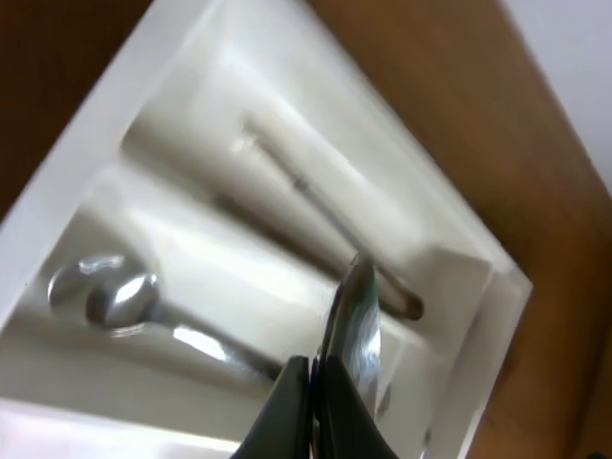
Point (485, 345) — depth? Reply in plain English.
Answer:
Relative to the camera, point (485, 345) sits at a depth of 425 millimeters.
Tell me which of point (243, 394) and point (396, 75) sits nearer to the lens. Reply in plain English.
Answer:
Looking at point (243, 394) and point (396, 75), what sits nearer the lens is point (243, 394).
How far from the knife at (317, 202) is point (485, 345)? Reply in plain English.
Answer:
The real-world distance between point (485, 345) and the knife at (317, 202) is approximately 257 millimeters.
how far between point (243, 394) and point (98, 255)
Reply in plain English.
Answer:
The distance separating point (243, 394) and point (98, 255) is roughly 137 millimeters.
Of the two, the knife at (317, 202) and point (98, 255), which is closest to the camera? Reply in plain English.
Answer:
From the camera's viewpoint, the closer of the knife at (317, 202) and point (98, 255) is point (98, 255).
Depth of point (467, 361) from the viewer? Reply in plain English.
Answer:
The camera's distance to point (467, 361) comes out to 427 millimeters.
